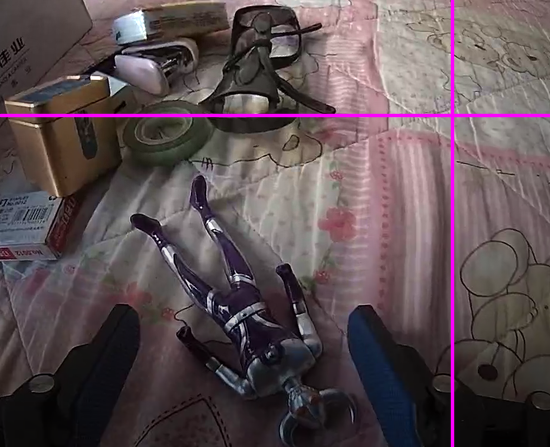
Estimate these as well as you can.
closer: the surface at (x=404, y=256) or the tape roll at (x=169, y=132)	The surface at (x=404, y=256).
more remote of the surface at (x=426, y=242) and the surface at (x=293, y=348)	The surface at (x=426, y=242).
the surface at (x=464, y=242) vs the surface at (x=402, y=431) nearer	The surface at (x=402, y=431).
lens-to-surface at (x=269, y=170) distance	17.9 centimeters.
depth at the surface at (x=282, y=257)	15.2 centimeters.
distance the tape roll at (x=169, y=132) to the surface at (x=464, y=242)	16.7 centimeters.
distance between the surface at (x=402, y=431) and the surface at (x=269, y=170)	13.4 centimeters.
